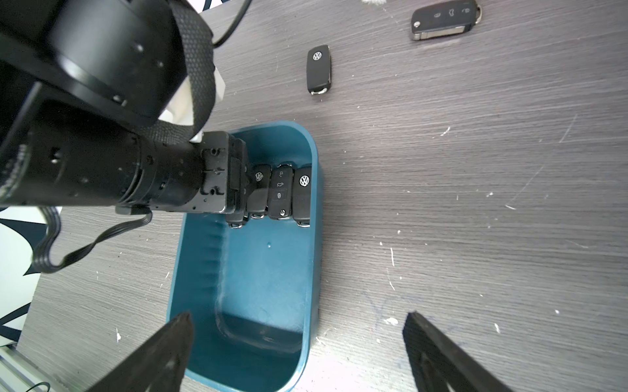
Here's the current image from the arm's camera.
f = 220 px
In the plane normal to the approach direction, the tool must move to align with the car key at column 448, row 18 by 16.0 cm to the right and 14.6 cm up.
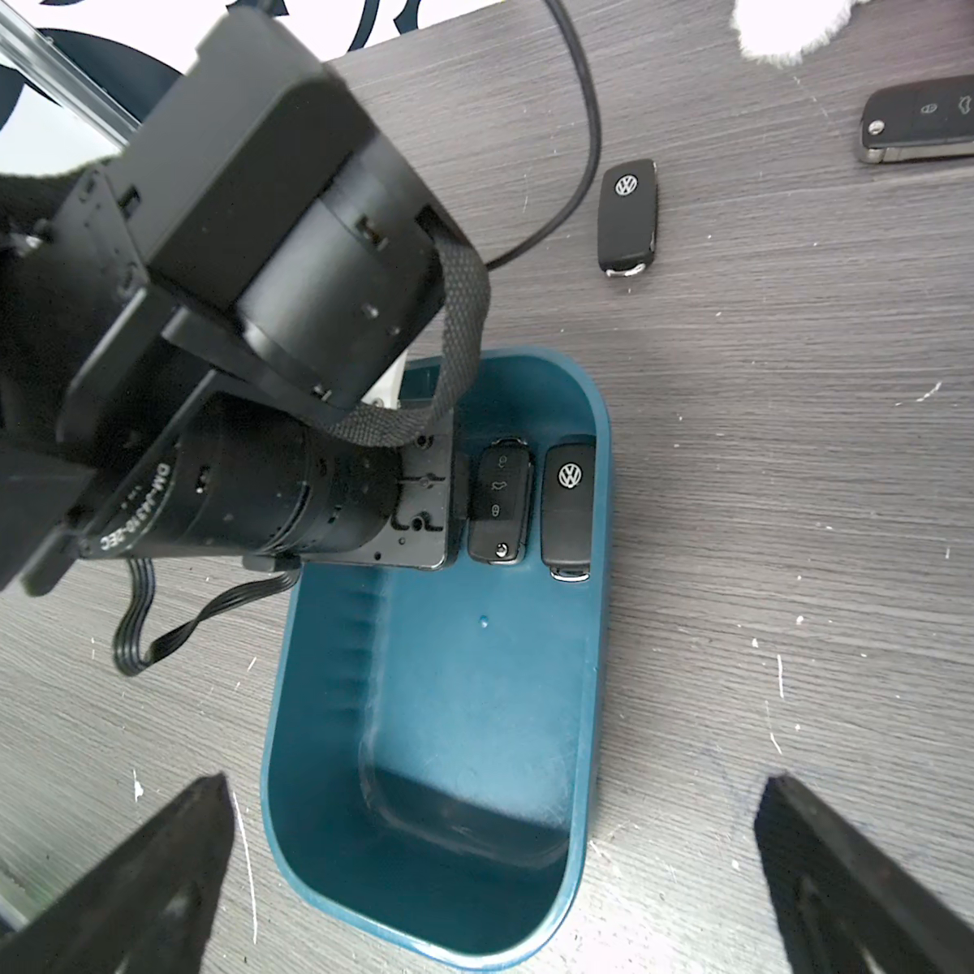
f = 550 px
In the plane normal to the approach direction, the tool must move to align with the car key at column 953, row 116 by 20.8 cm to the right and 12.0 cm up.
